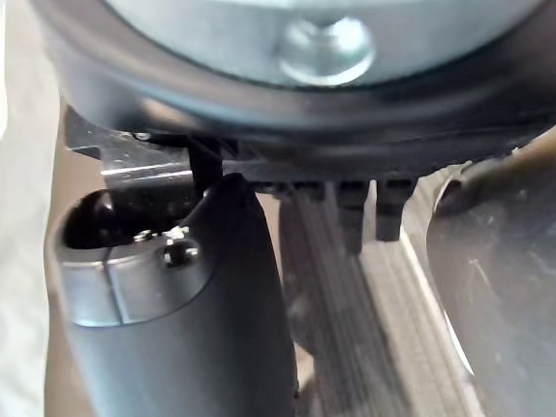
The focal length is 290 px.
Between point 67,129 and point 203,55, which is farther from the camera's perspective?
point 67,129

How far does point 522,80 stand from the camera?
48mm

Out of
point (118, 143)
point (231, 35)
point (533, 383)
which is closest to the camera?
point (231, 35)

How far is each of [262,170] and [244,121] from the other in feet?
0.090

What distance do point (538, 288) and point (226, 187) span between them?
128 millimetres

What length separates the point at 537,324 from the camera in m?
0.109

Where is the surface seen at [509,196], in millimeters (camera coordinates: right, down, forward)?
(106, -6, 128)

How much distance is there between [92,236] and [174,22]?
0.151 ft

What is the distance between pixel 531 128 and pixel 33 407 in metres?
0.318

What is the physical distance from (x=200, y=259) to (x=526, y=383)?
149mm

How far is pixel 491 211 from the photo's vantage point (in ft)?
0.441

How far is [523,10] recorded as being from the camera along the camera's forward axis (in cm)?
4.0

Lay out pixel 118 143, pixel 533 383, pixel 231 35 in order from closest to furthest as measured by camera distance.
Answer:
pixel 231 35
pixel 118 143
pixel 533 383

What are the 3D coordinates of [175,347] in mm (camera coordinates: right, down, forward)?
(-19, 26, 56)

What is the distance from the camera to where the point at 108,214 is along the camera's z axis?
0.067 meters

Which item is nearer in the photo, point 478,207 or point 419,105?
point 419,105

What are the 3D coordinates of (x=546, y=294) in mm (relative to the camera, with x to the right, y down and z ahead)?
(104, 33, 105)

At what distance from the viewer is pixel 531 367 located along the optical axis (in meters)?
0.111

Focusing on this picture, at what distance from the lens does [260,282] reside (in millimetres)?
69

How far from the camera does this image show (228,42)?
44 mm

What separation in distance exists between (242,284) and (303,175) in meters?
0.034

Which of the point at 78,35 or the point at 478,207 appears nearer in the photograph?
the point at 78,35

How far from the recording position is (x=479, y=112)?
0.172ft
